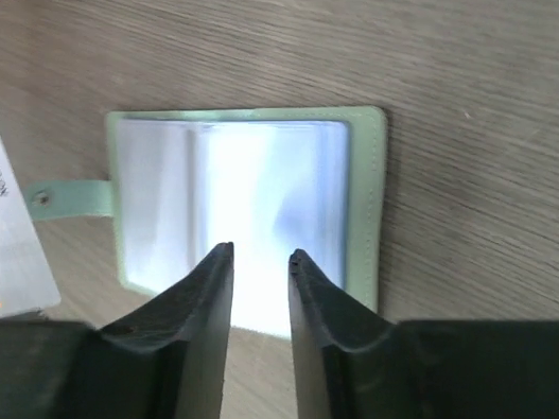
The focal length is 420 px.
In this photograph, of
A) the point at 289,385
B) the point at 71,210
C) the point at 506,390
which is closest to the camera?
the point at 506,390

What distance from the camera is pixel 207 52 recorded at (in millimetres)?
189

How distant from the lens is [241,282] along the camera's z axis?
0.196 meters

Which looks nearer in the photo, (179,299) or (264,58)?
(179,299)

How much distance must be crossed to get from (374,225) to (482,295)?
0.045m

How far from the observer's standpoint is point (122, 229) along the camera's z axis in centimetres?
24.0

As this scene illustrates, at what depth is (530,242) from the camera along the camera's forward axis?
0.138m

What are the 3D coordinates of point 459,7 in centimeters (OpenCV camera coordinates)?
(5.9, -6.6, 13.5)

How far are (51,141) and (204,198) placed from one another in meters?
0.138

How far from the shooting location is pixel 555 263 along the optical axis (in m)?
0.136

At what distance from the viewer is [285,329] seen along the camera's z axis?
192 mm

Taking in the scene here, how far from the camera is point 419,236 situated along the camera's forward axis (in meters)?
0.157

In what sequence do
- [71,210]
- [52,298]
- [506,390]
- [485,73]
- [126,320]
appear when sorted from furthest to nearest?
[71,210]
[52,298]
[485,73]
[126,320]
[506,390]

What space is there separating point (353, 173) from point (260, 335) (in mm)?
97

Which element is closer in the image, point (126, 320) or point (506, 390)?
point (506, 390)

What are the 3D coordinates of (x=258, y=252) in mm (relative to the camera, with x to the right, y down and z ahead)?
(-10, 20, 190)

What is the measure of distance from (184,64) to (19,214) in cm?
10.0

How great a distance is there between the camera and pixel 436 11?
5.47 inches

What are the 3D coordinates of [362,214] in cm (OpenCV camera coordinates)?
(3.2, 0.2, 16.5)

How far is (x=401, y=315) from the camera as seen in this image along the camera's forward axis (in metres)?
0.166

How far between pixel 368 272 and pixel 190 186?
94 mm
